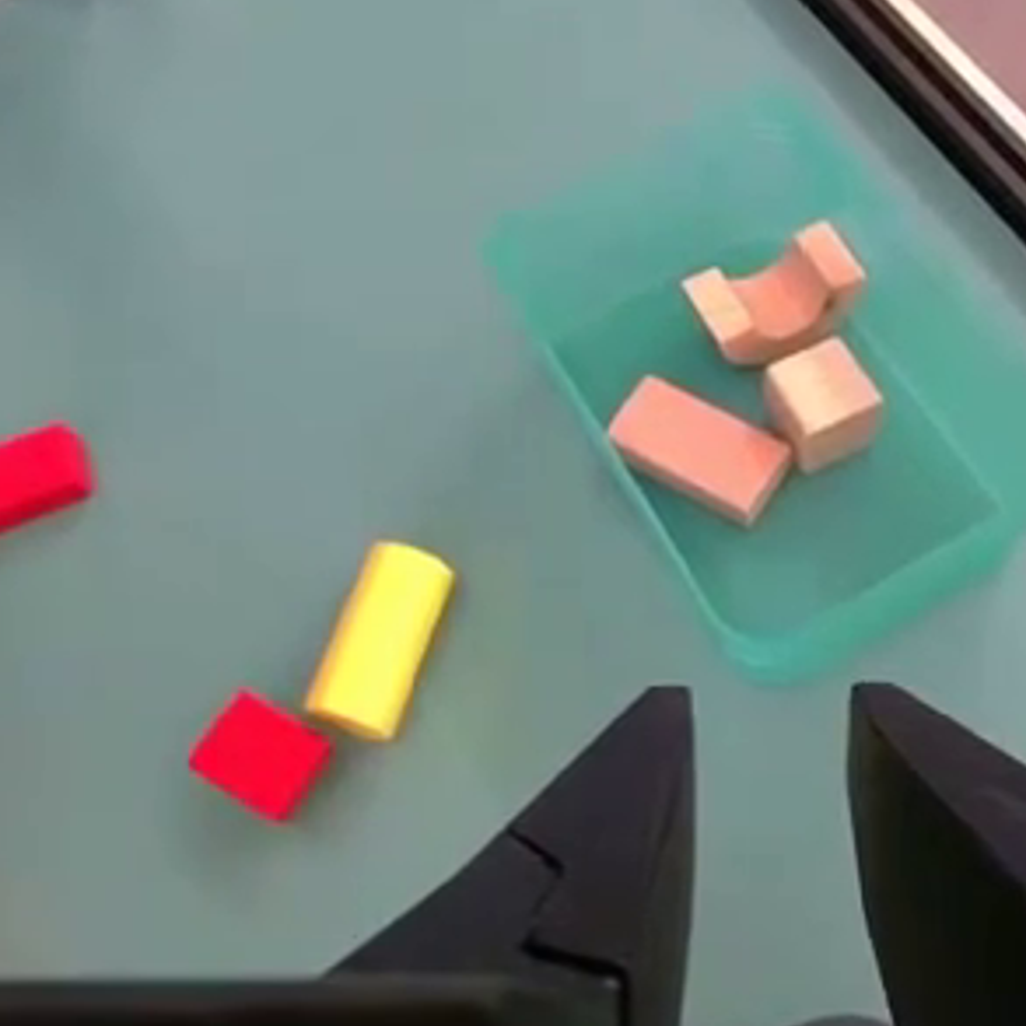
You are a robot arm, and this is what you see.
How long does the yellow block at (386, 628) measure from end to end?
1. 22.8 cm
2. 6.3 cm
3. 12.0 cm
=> 2
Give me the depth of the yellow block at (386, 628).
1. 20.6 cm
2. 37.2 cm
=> 2
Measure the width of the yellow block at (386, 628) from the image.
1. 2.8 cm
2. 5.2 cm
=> 1
